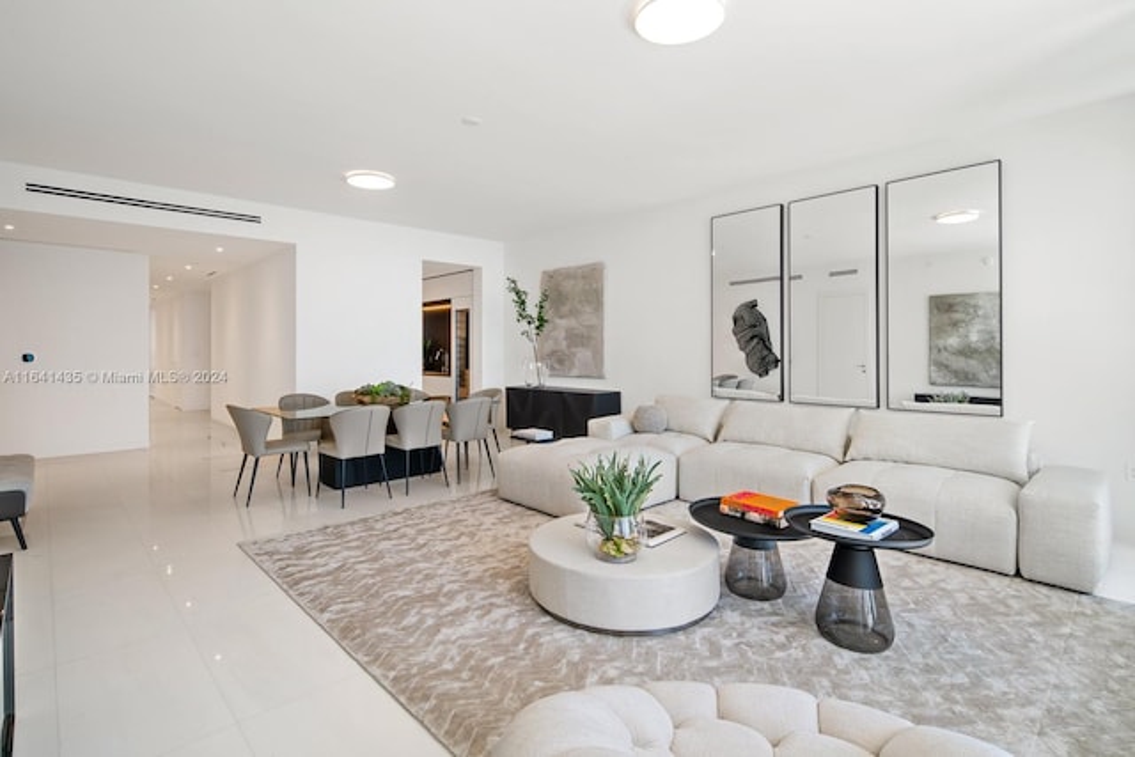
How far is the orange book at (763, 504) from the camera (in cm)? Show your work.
Opposite edges: (720, 498), (786, 511)
True span: about 34.9 cm
Span in pixels = sqrt((786 - 720)^2 + (511 - 498)^2) = 67 px
Focal length: about 570 px
Depth = focal length * true span / span in pixels = 570 * 34.9 / 67 = 296.9 cm
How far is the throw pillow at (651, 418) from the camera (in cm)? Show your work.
Opposite edges: (630, 419), (668, 419)
True span: about 36.4 cm
Span in pixels = 668 - 630 = 38 px
Depth = focal length * true span / span in pixels = 570 * 36.4 / 38 = 546.0 cm
